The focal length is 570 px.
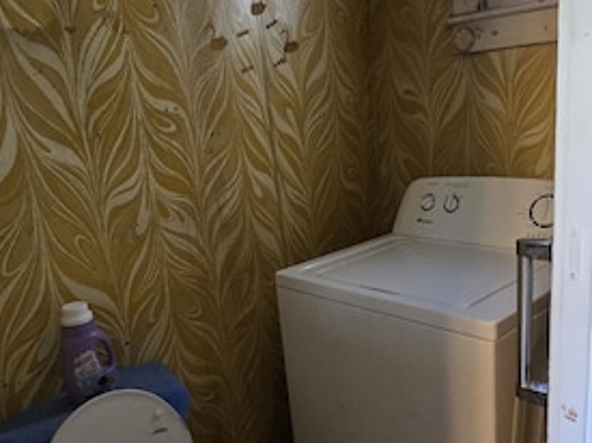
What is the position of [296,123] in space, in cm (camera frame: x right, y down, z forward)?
(0, -31, 183)

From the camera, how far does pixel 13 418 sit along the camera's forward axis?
4.28 feet

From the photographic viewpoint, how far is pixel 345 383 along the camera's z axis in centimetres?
143

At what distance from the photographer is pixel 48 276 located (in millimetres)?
1364

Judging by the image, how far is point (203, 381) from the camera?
1.66m

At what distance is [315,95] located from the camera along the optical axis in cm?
188

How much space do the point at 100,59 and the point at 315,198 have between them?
2.63 ft

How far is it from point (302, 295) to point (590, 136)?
0.93 meters

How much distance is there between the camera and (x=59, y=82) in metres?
1.35

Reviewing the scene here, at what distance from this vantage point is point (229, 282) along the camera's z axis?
1700 millimetres

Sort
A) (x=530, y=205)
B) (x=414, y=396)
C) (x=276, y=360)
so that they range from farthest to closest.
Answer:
(x=276, y=360)
(x=530, y=205)
(x=414, y=396)

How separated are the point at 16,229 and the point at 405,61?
131 cm

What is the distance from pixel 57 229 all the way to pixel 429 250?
102cm

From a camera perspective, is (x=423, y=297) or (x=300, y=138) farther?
(x=300, y=138)

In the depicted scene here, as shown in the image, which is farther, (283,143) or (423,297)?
(283,143)

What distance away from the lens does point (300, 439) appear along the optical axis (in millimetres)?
1637

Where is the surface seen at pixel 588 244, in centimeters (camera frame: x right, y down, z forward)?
(36, 3, 69)

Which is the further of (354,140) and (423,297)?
(354,140)

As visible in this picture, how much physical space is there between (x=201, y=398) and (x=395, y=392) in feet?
2.10

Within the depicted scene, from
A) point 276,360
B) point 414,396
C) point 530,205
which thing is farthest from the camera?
point 276,360

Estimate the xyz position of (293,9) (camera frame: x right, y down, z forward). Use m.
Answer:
(0.00, -0.65, 1.79)

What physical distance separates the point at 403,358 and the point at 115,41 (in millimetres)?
1029

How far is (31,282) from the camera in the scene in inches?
52.6
